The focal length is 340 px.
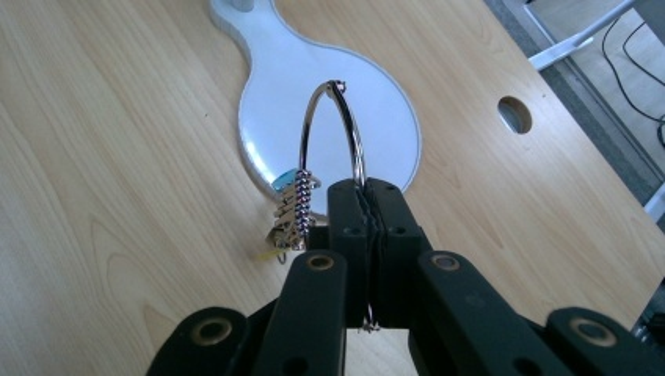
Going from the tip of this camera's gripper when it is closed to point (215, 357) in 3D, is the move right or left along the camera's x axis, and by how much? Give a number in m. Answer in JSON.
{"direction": "left", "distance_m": 0.026}

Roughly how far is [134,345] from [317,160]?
0.18 metres

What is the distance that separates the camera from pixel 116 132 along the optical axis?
0.26 metres

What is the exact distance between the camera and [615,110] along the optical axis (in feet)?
5.12

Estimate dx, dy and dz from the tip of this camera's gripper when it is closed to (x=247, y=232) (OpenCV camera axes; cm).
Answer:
(-7.4, 2.6, 15.2)

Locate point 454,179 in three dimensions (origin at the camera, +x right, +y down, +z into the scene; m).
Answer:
(0.123, -0.009, 0.341)

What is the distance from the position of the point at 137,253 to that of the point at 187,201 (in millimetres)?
49

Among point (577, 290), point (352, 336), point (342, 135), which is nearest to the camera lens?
point (352, 336)

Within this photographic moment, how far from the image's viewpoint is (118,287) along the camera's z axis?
8.96 inches

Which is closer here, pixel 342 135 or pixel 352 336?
pixel 352 336

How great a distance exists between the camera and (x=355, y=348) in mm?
263

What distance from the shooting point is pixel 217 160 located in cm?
27.4

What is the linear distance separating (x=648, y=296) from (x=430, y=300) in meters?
0.47

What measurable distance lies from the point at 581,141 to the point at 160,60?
47.7cm

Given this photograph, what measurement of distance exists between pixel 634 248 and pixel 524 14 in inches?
61.27

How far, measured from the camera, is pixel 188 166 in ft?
0.87

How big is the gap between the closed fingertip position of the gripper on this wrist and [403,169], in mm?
208

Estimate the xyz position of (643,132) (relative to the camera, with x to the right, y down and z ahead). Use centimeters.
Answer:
(146.0, -26.4, 157.8)

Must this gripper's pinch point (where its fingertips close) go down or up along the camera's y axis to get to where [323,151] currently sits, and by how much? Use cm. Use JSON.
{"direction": "up", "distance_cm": 4.0}

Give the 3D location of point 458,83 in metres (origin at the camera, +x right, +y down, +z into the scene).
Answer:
(0.145, -0.119, 0.384)

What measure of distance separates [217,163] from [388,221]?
21.7 cm

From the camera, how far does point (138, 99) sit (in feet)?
0.89

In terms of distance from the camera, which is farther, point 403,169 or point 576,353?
point 403,169

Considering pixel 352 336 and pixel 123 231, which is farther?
pixel 352 336

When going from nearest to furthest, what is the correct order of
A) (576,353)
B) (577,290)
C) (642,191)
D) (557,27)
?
1. (576,353)
2. (577,290)
3. (642,191)
4. (557,27)

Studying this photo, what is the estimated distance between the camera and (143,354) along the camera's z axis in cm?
22.0

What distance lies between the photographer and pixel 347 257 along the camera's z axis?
0.08 m
